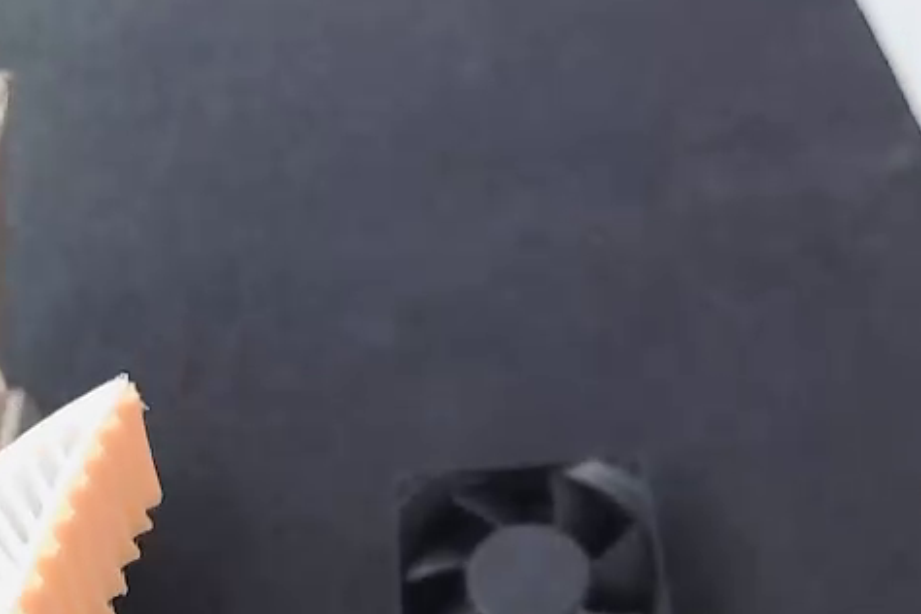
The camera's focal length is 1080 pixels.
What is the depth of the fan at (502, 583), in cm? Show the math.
Physical size ≈ 8.9 cm
Edges: (403, 593), (658, 569)
Apparent size = √((658 − 403)² + (593 − 569)²) = 256 px
Depth = focal length × physical size / apparent size = 1080 × 8.9 / 256 = 37.5 cm
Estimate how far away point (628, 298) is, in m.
0.478
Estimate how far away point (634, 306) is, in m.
0.475
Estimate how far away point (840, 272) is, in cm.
48.3
